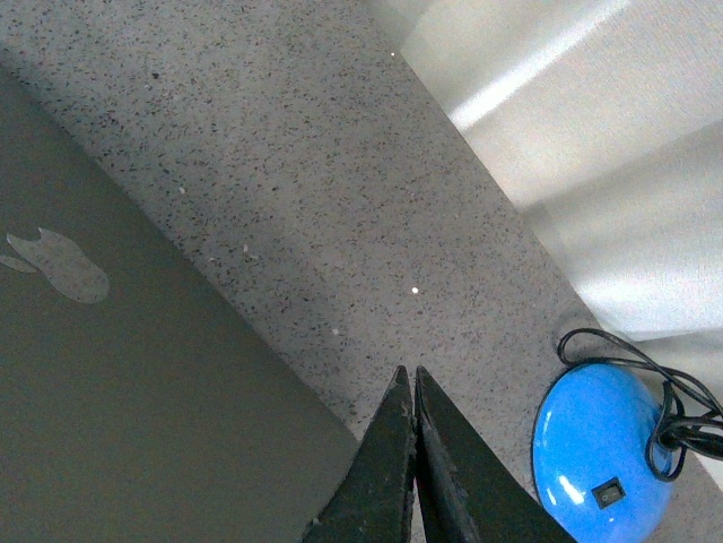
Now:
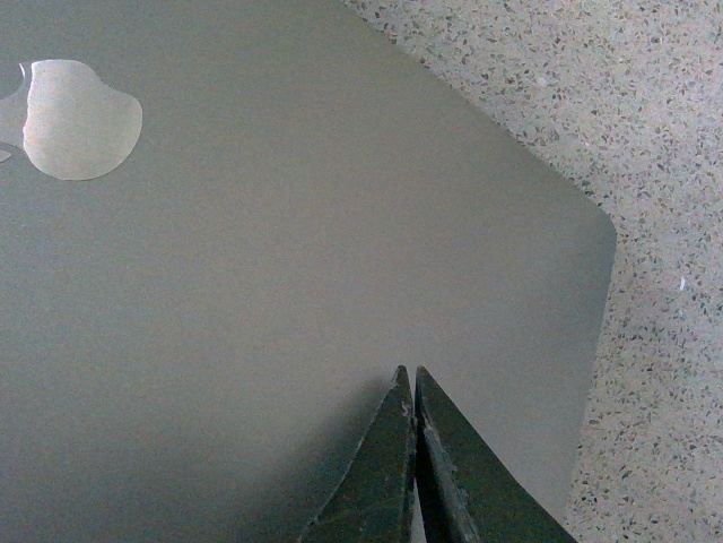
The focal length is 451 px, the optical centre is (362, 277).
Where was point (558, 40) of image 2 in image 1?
[352, 306]
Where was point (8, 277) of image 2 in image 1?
out of view
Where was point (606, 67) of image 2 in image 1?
[381, 329]
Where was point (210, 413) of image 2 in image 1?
out of view
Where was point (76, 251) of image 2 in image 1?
out of view
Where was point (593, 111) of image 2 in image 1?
[366, 358]
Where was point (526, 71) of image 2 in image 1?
[325, 325]
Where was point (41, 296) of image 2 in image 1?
out of view
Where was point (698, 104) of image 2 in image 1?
[439, 361]
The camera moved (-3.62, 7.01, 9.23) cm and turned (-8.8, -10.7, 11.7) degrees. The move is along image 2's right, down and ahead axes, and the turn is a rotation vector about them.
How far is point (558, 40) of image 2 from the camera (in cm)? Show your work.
In image 1: (352, 306)
Lens distortion: small
Corrected for the turn = (352, 306) rotated by (8.8, 10.7, -11.7) degrees = (436, 230)
Parallax in y = 230 - 40 = 190 px
Pixels from centre = 230 - 277 = -47 px
Depth = (focal length * move down - pixels from centre * move ahead) / parallax = (451 * 7.01 - (-47) * 9.23) / 190 = (3161.51 - (-433.81)) / 190 = 3595.32 / 190 = 18.9 cm
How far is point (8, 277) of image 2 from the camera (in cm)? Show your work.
In image 1: out of view, so can't triangulate
Depth by eye ≈ 8.4 cm
